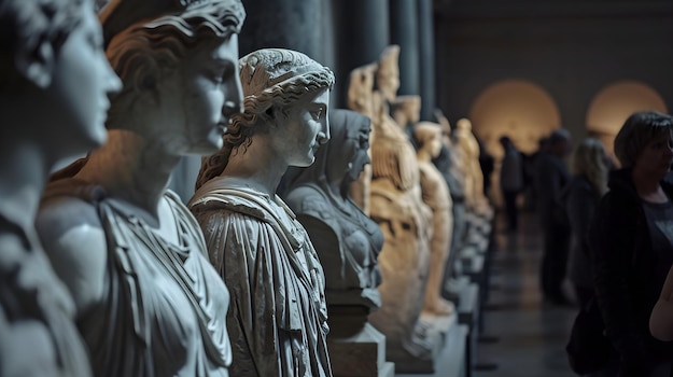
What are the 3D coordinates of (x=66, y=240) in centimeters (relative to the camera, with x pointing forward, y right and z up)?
(198, -49, -9)

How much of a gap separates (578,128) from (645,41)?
9.45ft

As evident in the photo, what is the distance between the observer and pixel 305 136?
3311 mm

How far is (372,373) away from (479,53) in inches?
986

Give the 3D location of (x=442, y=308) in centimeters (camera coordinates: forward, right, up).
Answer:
(912, 88, -100)

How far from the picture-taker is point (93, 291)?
6.53 ft

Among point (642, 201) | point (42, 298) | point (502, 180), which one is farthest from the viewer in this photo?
point (502, 180)

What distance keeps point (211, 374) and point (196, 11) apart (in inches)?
29.0

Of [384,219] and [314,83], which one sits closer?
[314,83]

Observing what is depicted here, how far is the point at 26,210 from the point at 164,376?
24.6 inches

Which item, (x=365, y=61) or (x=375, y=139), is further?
(x=365, y=61)

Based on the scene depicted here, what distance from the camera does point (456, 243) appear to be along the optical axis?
37.6 feet

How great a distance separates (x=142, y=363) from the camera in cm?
207

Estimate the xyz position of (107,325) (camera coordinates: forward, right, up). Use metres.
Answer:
(2.04, -0.43, -0.26)

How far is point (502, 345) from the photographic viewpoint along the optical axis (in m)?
10.7

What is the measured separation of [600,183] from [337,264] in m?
3.30

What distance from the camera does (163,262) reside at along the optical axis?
7.20ft

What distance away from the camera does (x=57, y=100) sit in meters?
1.64

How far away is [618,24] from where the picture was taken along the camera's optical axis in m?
28.8

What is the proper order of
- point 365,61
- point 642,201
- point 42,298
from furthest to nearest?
point 365,61, point 642,201, point 42,298

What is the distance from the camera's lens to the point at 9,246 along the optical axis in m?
1.53

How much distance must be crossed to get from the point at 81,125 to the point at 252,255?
142 centimetres
